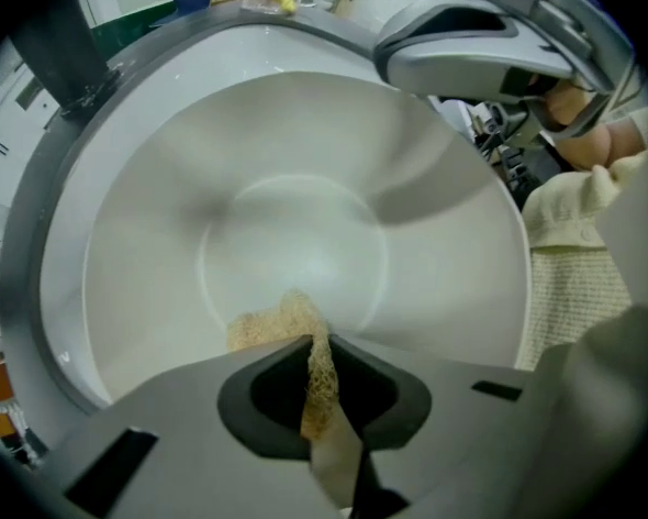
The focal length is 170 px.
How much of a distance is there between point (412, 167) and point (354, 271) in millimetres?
108

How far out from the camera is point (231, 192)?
5.91 inches

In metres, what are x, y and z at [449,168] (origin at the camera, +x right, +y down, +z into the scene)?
(0.102, -0.072, 0.106)

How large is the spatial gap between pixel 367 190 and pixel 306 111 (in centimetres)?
9.8

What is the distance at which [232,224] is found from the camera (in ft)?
0.495

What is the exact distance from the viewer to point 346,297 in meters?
0.144

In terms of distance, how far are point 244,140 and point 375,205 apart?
14.7 centimetres

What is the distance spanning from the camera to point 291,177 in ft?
0.520

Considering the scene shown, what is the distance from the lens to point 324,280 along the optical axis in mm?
148

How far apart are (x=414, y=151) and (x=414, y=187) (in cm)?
3.2

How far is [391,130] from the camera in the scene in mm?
121

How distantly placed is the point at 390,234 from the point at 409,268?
3.5 centimetres

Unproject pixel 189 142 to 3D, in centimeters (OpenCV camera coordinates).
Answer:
(-12.9, -11.3, 11.1)

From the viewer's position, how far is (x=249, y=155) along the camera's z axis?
0.468 feet

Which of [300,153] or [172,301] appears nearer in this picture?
[172,301]

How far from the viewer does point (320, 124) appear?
0.134 meters

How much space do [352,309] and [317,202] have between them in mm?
106

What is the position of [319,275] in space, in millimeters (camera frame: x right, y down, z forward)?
(-4, 14, 149)

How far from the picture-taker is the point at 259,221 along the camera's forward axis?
0.153 meters

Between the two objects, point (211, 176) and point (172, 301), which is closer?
point (172, 301)
